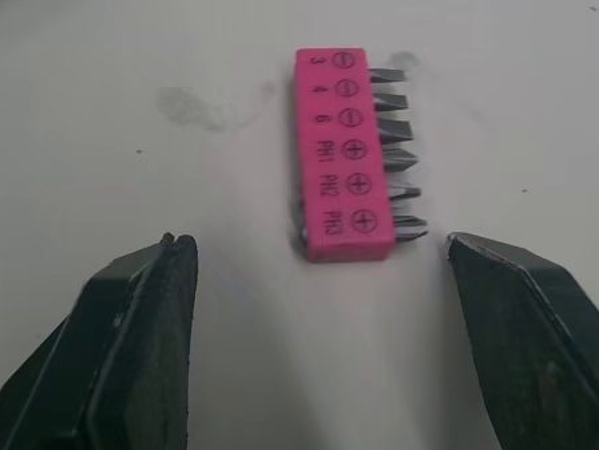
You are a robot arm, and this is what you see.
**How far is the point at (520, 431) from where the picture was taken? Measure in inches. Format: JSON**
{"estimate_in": 3}

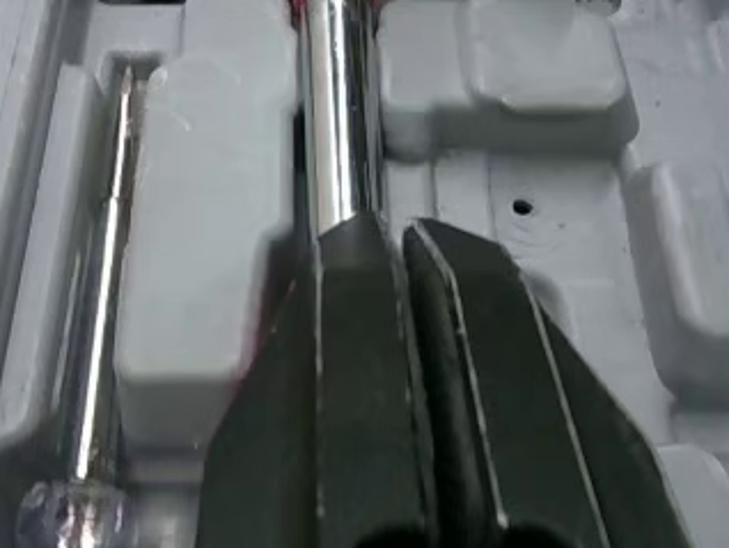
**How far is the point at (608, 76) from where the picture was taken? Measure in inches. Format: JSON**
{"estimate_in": 5}

